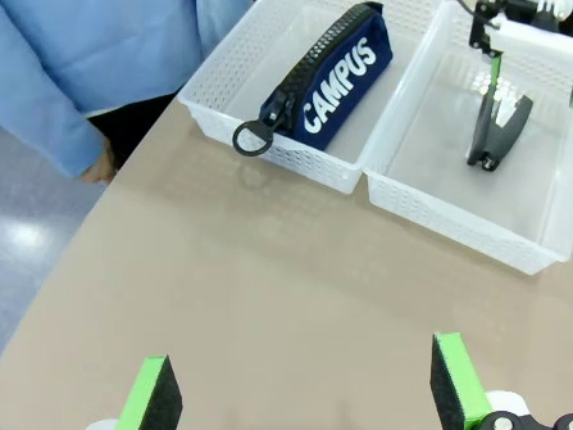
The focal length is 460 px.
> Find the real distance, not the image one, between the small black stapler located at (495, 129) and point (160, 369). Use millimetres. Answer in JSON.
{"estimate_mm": 482}
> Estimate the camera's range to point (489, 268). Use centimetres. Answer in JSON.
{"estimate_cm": 45}
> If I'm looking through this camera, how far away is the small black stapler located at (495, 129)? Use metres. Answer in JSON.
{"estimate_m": 0.49}
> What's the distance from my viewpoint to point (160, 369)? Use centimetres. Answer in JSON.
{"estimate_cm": 12}
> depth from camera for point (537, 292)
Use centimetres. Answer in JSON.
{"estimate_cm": 43}
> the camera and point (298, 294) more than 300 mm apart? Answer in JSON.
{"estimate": true}
